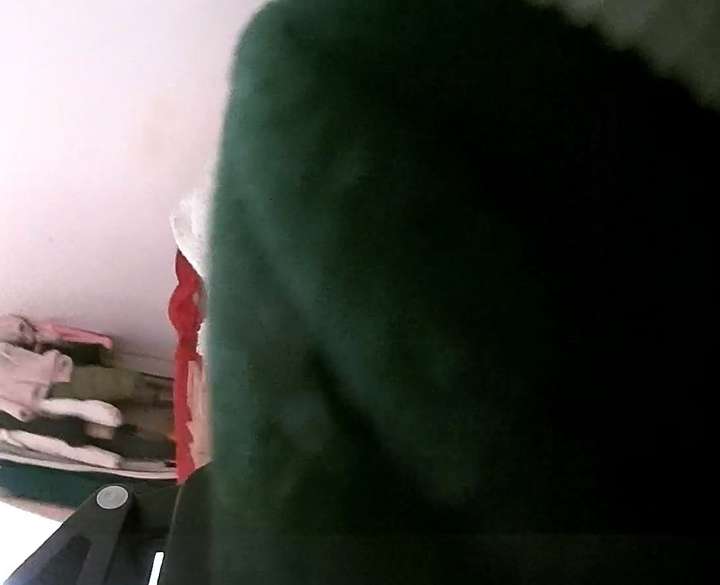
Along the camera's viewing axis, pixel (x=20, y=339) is 56.9in out.
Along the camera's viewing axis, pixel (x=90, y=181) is 41.7in out.
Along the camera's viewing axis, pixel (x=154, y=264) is 55.9in out.
